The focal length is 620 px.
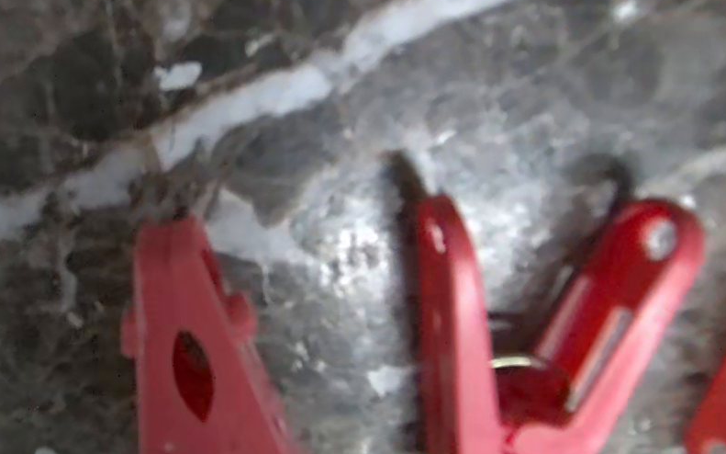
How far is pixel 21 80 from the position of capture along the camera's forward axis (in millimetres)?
69

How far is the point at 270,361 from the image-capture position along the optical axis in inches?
3.75

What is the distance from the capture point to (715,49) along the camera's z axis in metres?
0.096

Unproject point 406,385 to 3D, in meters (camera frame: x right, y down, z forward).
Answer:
(0.005, 0.022, 0.104)

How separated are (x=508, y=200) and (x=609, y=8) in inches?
0.98

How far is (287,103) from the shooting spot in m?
0.081

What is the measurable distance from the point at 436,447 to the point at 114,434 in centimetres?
4.9

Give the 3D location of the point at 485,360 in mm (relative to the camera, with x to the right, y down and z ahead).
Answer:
(14, 15, 89)

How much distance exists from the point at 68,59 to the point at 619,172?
7.4cm

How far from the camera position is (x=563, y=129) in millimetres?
94

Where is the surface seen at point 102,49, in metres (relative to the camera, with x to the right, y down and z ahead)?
(-0.032, -0.021, 0.071)

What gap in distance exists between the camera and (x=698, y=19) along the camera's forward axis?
93mm

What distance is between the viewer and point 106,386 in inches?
3.51

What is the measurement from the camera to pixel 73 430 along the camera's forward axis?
0.090 meters

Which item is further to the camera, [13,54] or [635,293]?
[635,293]

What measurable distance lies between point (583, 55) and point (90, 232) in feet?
0.220

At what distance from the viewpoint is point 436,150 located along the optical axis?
0.295 ft

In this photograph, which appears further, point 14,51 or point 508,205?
point 508,205

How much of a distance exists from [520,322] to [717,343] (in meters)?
0.029

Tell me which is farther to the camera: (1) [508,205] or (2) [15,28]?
(1) [508,205]

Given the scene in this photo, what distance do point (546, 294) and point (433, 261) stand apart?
0.022m
